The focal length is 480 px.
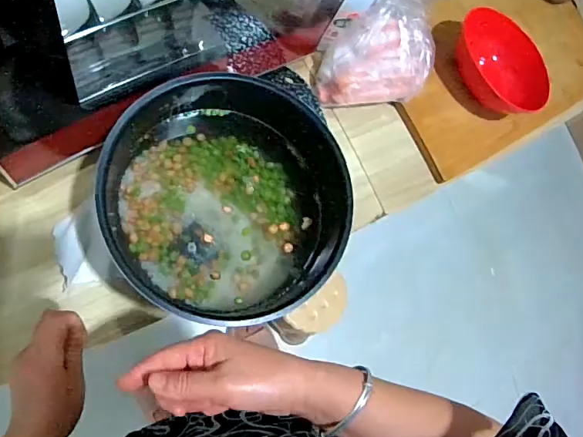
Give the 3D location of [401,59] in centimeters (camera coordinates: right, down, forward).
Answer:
(15.7, -21.3, 60.9)

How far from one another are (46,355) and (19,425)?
66 mm

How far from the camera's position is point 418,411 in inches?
12.84

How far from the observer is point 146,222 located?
1.600ft

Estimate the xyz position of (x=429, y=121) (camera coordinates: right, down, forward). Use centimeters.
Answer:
(20.5, -13.9, 66.2)

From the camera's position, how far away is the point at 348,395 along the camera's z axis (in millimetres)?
313

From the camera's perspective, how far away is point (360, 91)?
1.982 ft

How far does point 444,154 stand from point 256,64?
29.2cm

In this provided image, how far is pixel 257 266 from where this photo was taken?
1.702ft

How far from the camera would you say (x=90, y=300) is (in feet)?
1.602

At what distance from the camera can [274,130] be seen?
526mm

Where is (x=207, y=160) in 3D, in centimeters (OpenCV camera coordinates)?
(-9.3, -6.6, 52.1)

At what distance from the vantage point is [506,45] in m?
0.712

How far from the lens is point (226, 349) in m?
0.305
